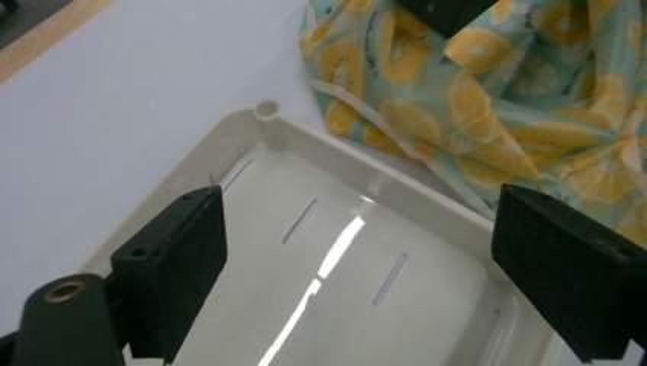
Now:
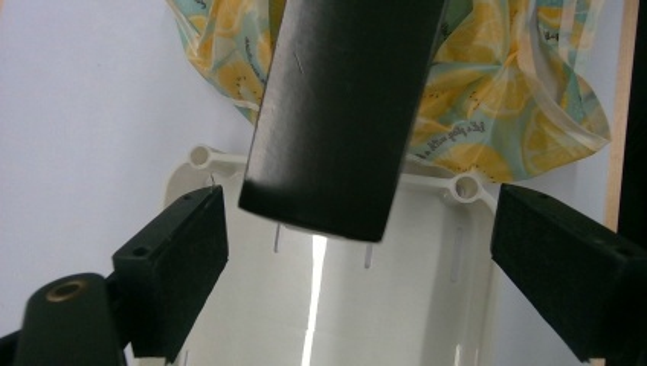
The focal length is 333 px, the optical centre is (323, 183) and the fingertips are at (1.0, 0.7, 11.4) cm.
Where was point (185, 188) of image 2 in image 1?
[229, 141]
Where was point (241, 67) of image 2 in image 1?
[350, 49]
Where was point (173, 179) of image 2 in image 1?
[225, 121]
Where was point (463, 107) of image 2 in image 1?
[555, 169]
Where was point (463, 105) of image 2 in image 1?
[555, 168]
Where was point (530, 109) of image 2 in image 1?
[631, 199]
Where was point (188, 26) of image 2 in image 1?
[313, 16]
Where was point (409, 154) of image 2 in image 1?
[476, 196]
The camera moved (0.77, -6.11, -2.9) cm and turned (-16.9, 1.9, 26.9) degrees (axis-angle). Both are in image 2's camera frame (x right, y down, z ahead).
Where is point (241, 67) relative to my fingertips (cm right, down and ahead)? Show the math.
Same point in image 1: (350, 49)
Lens distortion: small
Without the rotation = (350, 49) rotated by (16.9, -1.9, -26.9) degrees = (242, -76)
Disparity in y = -76 - 67 = -143 px
Pixels from centre = -76 - 183 = -259 px
Depth = (focal length × move down - pixels from centre × move ahead) / disparity = (333 × (-6.11) - (-259) × (-2.9)) / (-143) = (-2034.63 - 751.1) / (-143) = -2785.73 / (-143) = 19.5 cm
Right of the camera = (x - centre x) × depth / focal length = (241 - 323) × 19.5 / 333 = -4.8 cm
Down from the camera = (y - centre y) × depth / focal length = (67 - 183) × 19.5 / 333 = -6.8 cm
From the fingertips = (right, down, depth) - fingertips = (-4.8, -6.8, 19.5) - (1.0, 0.7, 11.4) = (-5.8, -7.5, 8.1) cm
If I closed now, would that point be between the fingertips? no
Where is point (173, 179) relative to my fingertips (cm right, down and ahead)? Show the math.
Same point in image 1: (225, 121)
Lens distortion: small
Without the rotation = (225, 121) rotated by (16.9, -1.9, -26.9) degrees = (161, 74)
Disparity in y = 74 - 179 = -105 px
Pixels from centre = 74 - 183 = -109 px
Depth = (focal length × move down - pixels from centre × move ahead) / disparity = (333 × (-6.11) - (-109) × (-2.9)) / (-105) = (-2034.63 - 316.1) / (-105) = -2350.73 / (-105) = 22.4 cm
Right of the camera = (x - centre x) × depth / focal length = (173 - 323) × 22.4 / 333 = -10.1 cm
Down from the camera = (y - centre y) × depth / focal length = (179 - 183) × 22.4 / 333 = -0.3 cm
From the fingertips = (right, down, depth) - fingertips = (-10.1, -0.3, 22.4) - (1.0, 0.7, 11.4) = (-11.1, -1.0, 11.0) cm
If I closed now, would that point be between the fingertips? no
